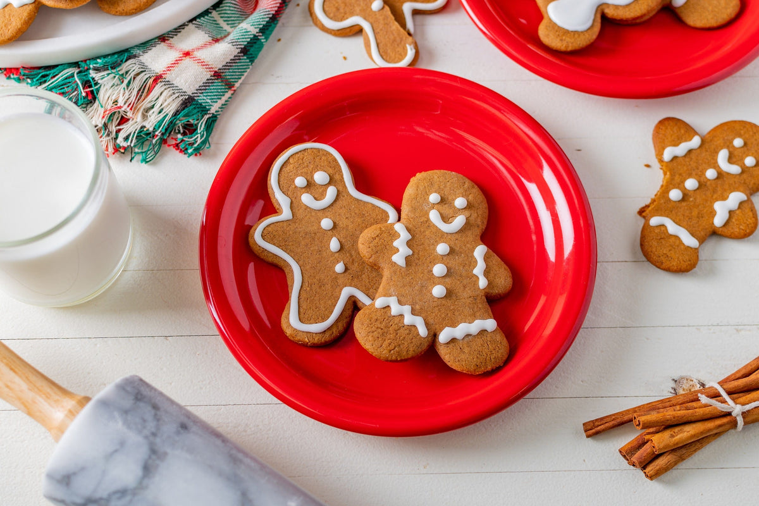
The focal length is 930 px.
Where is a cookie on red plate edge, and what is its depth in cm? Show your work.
Pixel: (318, 241)
Edges: (312, 143), (326, 343)
Apparent span = √((326 − 312)² + (343 − 143)²) = 200 px
Actual span ≈ 9.4 cm
Distance from the camera = focal length × actual span / apparent span = 930 × 9.4 / 200 = 43.7 cm
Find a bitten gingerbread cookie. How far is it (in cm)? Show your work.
Pixel: (436, 278)
Edges: (434, 171), (451, 366)
Apparent span = √((451 − 434)² + (366 − 171)²) = 196 px
Actual span ≈ 9.0 cm
Distance from the camera = focal length × actual span / apparent span = 930 × 9.0 / 196 = 42.7 cm
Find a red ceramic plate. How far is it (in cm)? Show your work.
Pixel: (382, 168)
Edges: (209, 305), (582, 190)
Apparent span = √((582 − 209)² + (305 − 190)²) = 390 px
Actual span ≈ 18.7 cm
Distance from the camera = focal length × actual span / apparent span = 930 × 18.7 / 390 = 44.6 cm
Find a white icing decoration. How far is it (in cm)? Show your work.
Pixel: (290, 259)
Edges: (310, 143), (315, 331)
Apparent span = √((315 − 310)² + (331 − 143)²) = 188 px
Actual span ≈ 8.8 cm
Distance from the camera = focal length × actual span / apparent span = 930 × 8.8 / 188 = 43.5 cm
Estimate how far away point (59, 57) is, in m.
0.464
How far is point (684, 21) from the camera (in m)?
0.478
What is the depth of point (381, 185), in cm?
45.6
